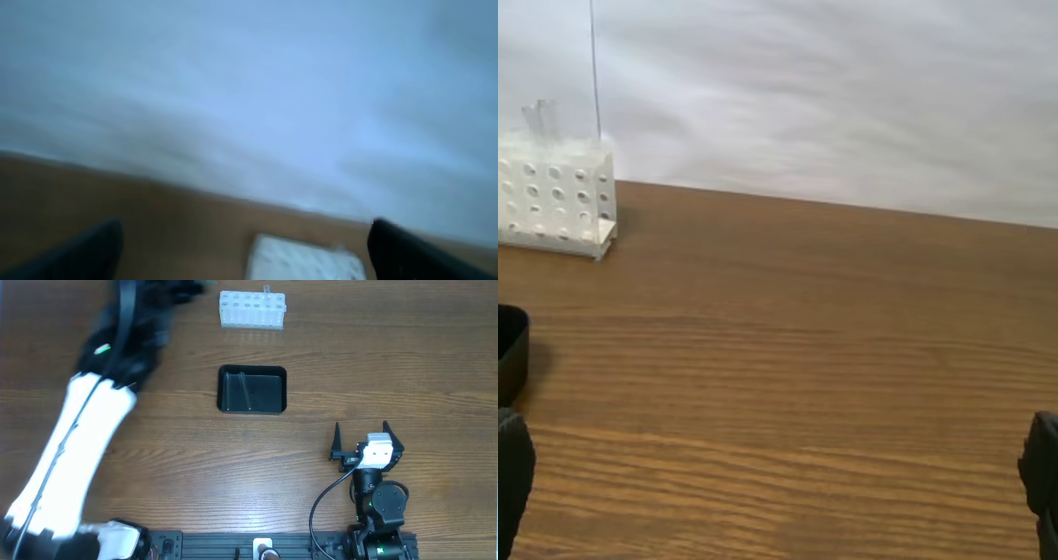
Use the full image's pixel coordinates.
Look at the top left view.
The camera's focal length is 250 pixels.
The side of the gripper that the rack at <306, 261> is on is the right.
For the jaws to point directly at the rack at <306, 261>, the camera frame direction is down.
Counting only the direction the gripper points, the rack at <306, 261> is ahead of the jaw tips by 21.8 centimetres.
